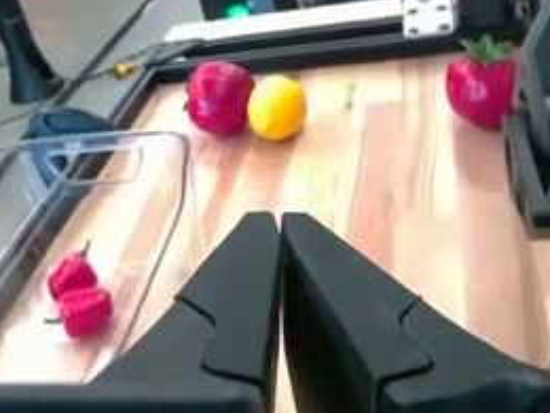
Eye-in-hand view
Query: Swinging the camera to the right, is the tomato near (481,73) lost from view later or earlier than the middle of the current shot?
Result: later
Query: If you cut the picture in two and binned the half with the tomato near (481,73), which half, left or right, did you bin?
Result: right
